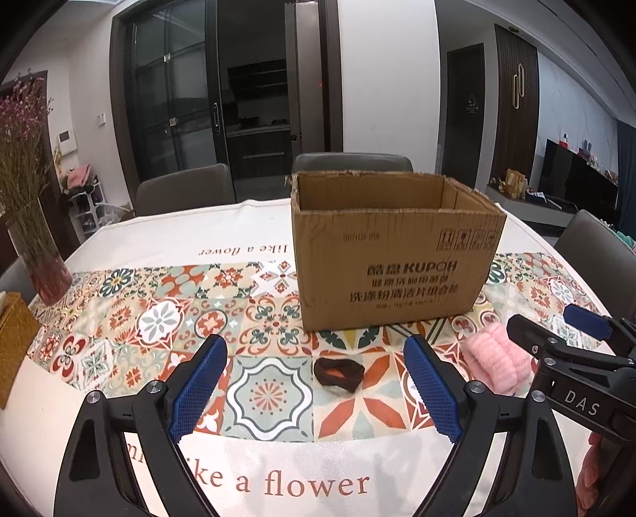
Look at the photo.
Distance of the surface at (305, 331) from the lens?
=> 11.6 inches
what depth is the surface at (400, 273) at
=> 9.4 inches
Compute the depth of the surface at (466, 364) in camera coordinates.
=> 9.2 inches
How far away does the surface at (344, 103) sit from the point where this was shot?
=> 44.3 inches
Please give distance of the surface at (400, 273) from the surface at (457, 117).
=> 138.9 inches
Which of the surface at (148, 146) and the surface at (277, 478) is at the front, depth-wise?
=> the surface at (277, 478)
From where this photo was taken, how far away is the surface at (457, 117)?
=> 95.2 inches
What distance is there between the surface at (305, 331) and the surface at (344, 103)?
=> 51.7 inches
